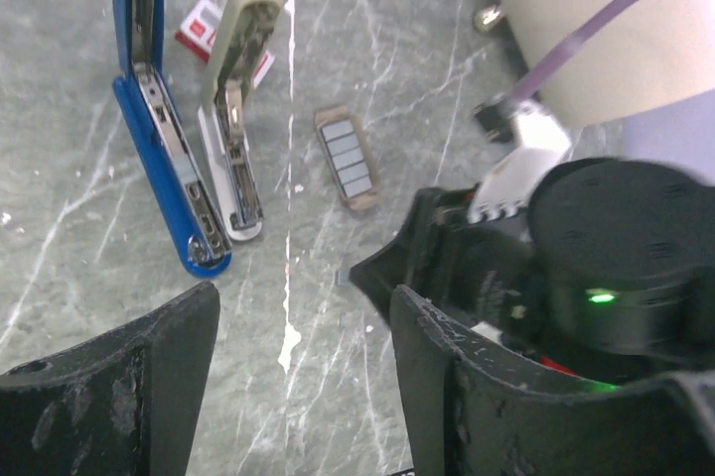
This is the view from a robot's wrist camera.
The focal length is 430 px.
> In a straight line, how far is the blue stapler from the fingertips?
The blue stapler is located 203 millimeters from the end effector's fingertips.
